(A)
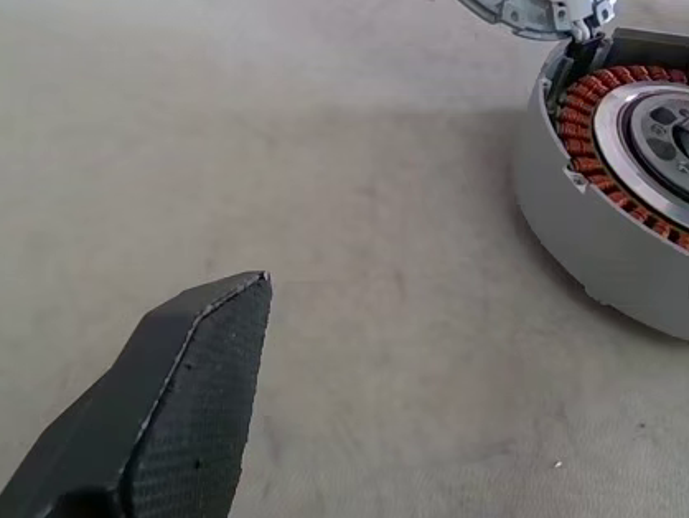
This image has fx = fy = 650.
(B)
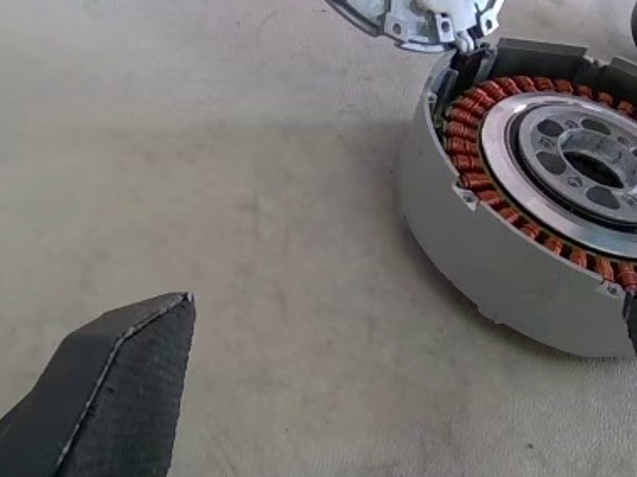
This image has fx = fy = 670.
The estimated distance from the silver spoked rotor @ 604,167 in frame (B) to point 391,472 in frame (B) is 9 cm.
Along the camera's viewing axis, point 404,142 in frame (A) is 15 cm out.
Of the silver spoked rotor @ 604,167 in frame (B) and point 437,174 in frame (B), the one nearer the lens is point 437,174 in frame (B).
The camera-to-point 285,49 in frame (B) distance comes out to 18 cm.
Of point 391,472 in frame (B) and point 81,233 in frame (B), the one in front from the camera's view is point 391,472 in frame (B).
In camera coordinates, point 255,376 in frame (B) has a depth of 11 cm.
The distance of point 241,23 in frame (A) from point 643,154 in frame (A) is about 11 cm.
